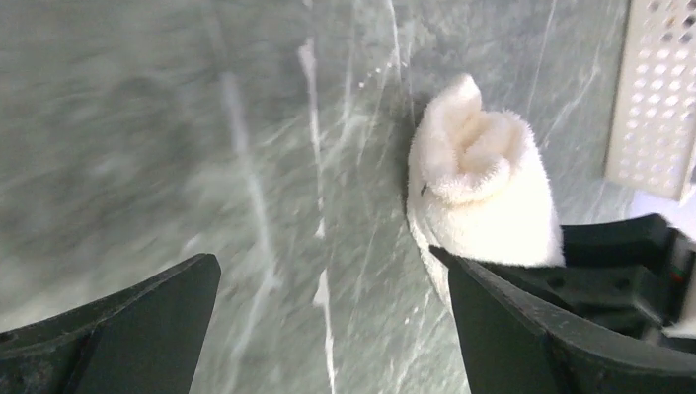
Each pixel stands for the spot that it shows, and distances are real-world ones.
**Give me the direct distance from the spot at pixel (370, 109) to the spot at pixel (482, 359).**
14.4 centimeters

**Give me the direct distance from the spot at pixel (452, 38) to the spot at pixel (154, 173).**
18.6 centimeters

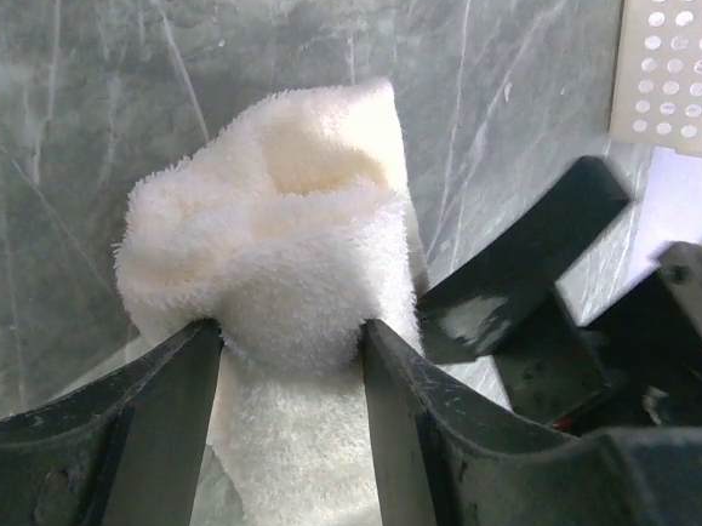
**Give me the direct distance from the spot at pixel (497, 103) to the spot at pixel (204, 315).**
20.0 centimeters

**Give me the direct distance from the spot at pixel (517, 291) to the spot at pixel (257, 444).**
10.5 centimeters

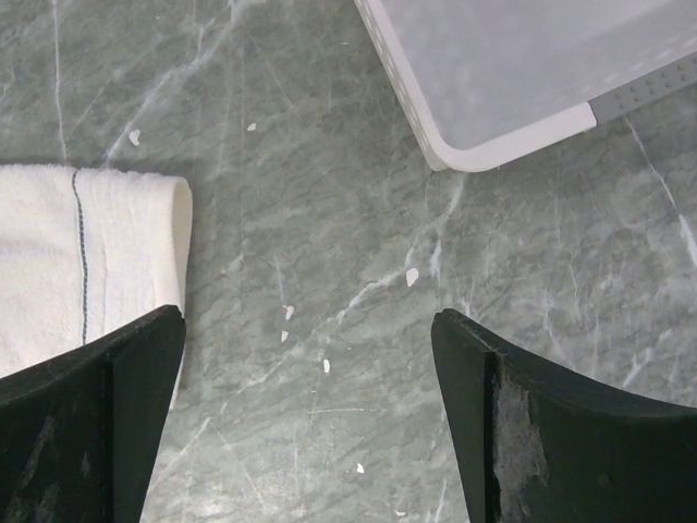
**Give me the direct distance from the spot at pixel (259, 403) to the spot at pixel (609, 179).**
24.8 centimeters

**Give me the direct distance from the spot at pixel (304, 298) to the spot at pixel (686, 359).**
22.5 centimeters

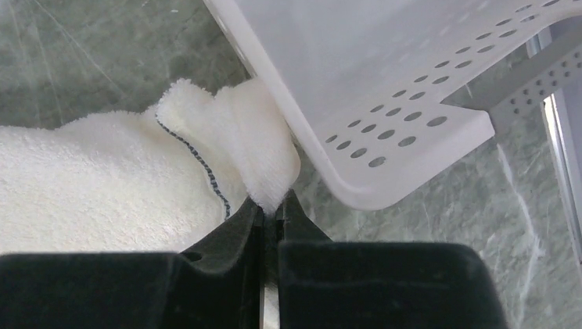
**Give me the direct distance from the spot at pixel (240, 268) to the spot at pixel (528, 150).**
25.1 centimeters

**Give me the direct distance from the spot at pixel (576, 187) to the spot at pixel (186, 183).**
28.2 centimeters

